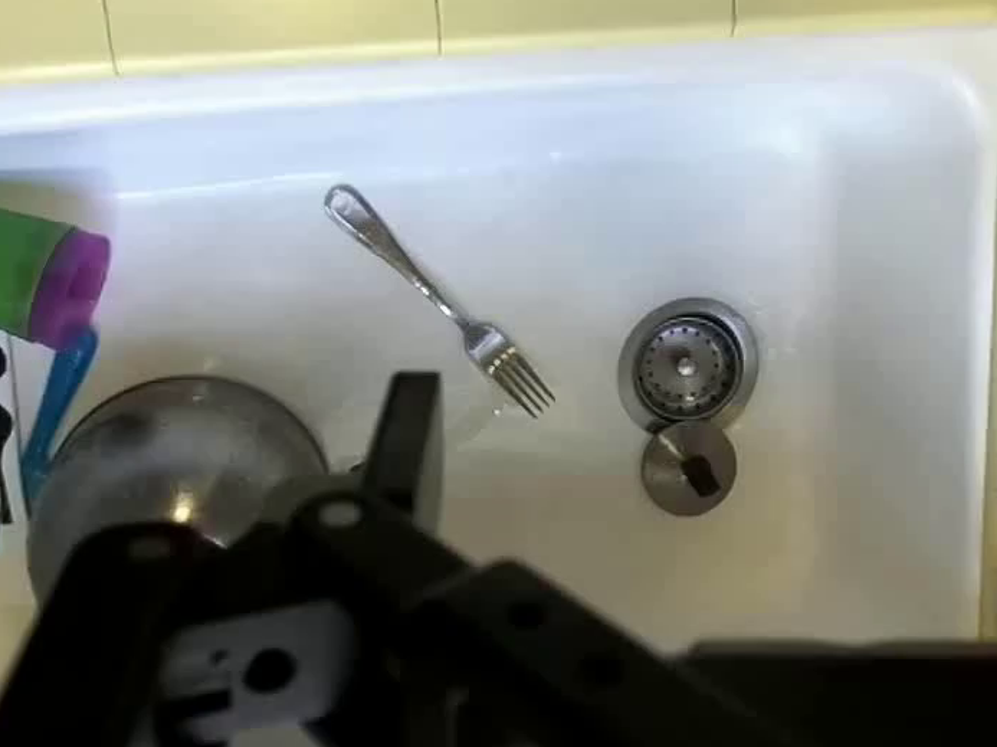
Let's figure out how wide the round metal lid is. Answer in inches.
2.9 inches.
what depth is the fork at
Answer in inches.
28.9 inches.
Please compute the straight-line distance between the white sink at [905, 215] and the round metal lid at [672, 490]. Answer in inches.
10.4 inches.
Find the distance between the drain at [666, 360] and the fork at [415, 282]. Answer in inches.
7.9 inches.
